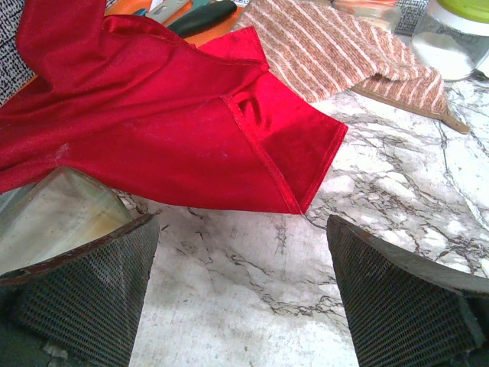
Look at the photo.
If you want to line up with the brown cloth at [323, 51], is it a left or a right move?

Right

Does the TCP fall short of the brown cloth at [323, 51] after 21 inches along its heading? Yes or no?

No

